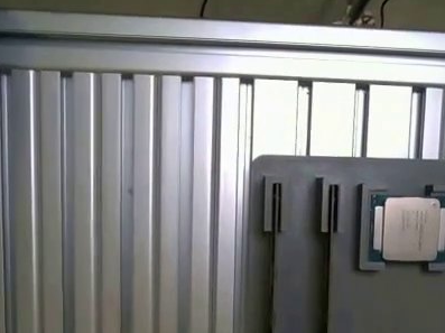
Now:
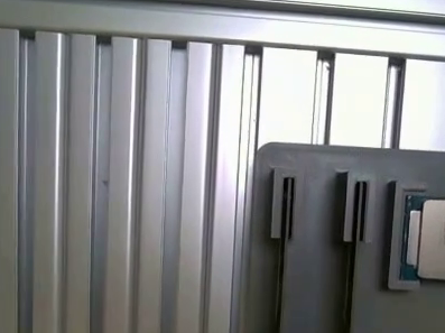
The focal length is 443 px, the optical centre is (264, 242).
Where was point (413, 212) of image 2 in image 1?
[377, 208]
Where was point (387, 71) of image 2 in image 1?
[355, 94]
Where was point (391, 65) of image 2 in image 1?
[359, 89]
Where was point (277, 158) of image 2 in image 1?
[267, 168]
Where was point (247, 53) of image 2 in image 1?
[241, 83]
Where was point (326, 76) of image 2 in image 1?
[306, 100]
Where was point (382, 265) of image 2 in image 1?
[355, 251]
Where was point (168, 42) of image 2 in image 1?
[178, 77]
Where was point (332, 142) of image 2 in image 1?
[312, 153]
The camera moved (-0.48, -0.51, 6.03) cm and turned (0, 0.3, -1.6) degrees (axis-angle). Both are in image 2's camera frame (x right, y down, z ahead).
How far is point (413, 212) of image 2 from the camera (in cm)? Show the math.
Same point in image 1: (377, 208)
Lens distortion: small
Without the rotation = (377, 208) rotated by (0, -0.3, 1.6) degrees = (375, 211)
Disparity in x = 375 - 413 = -38 px
Pixels from centre = 375 - 264 = 111 px
Depth = (focal length · move right - pixels from centre · move ahead) / disparity = (443 · (-0.48) - 111 · 6.03) / (-38) = (-212.64 - 669.33) / (-38) = -881.97 / (-38) = 23.2 cm
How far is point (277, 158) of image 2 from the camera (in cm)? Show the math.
Same point in image 1: (267, 168)
Lens distortion: small
Without the rotation = (267, 168) rotated by (0, -0.3, 1.6) degrees = (267, 168)
Disparity in x = 267 - 277 = -10 px
Pixels from centre = 267 - 264 = 3 px
Depth = (focal length · move right - pixels from centre · move ahead) / disparity = (443 · (-0.48) - 3 · 6.03) / (-10) = (-212.64 - 18.09) / (-10) = -230.73 / (-10) = 23.1 cm
